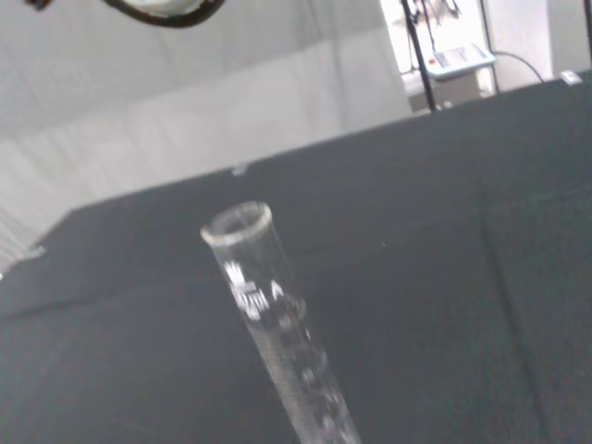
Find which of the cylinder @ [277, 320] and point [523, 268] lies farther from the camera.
Point [523, 268].
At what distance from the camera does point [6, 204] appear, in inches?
81.4 in.
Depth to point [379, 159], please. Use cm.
75.4 cm.
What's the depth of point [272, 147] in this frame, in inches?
75.5 in.
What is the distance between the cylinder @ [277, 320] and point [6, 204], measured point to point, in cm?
212.3 cm.
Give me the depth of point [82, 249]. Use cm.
82.8 cm.
